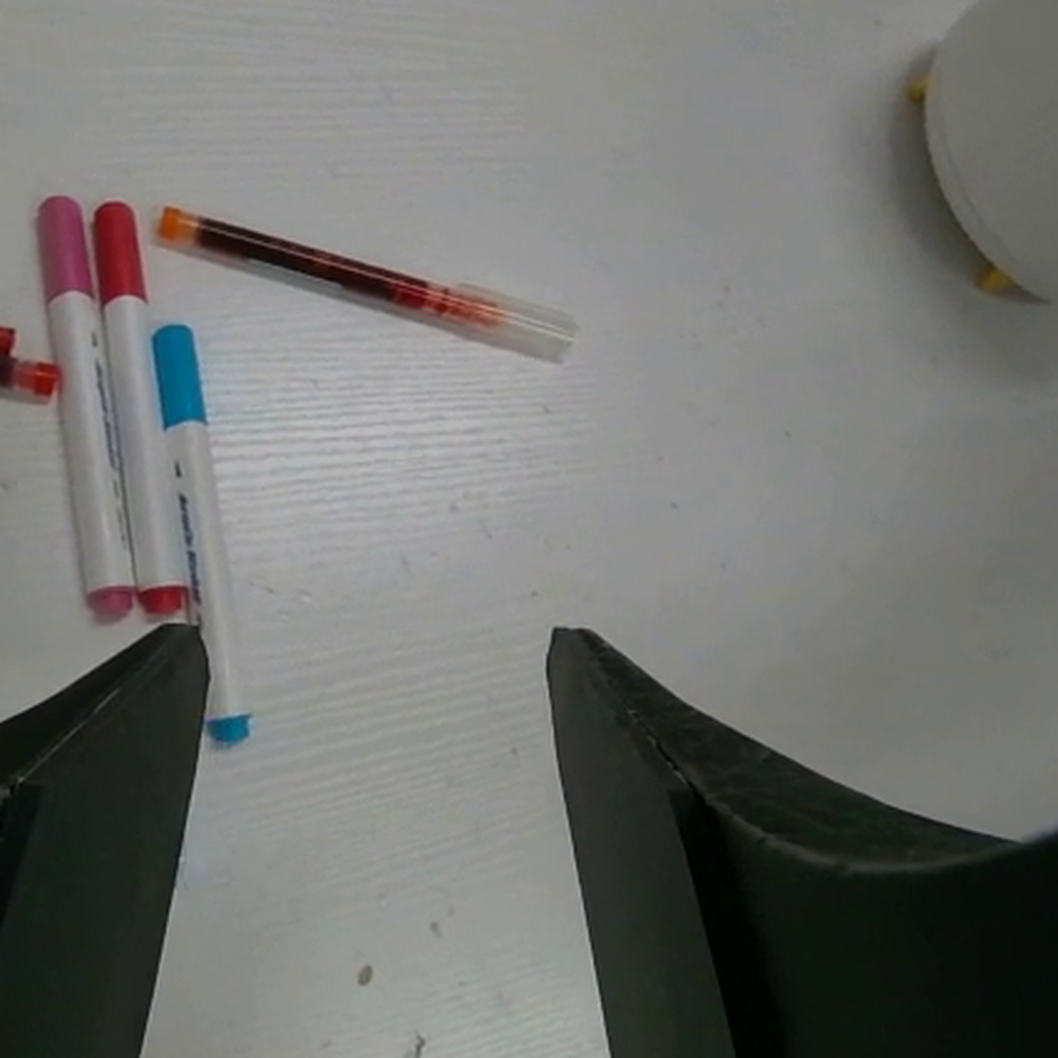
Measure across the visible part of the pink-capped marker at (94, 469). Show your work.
Real size ≈ 12.3 cm
Edges: (59, 196), (113, 617)
Size in the image = sqrt((113 - 59)^2 + (617 - 196)^2) = 424 px
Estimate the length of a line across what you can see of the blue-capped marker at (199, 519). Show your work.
Real size ≈ 12.3 cm
Edges: (172, 325), (232, 743)
Size in the image = sqrt((232 - 172)^2 + (743 - 325)^2) = 422 px
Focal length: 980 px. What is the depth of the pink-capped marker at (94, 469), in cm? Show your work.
Depth = focal length * real size / size in the image = 980 * 12.3 / 424 = 28.4 cm
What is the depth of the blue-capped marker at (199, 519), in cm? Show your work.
Depth = focal length * real size / size in the image = 980 * 12.3 / 422 = 28.6 cm
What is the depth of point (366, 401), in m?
0.311
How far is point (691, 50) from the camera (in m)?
0.382
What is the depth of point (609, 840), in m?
0.105
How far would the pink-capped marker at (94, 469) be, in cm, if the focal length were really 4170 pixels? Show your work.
Depth = focal length * real size / size in the image = 4170 * 12.3 / 424 = 121.0 cm
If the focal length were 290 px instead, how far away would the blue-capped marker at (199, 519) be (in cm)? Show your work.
Depth = focal length * real size / size in the image = 290 * 12.3 / 422 = 8.5 cm
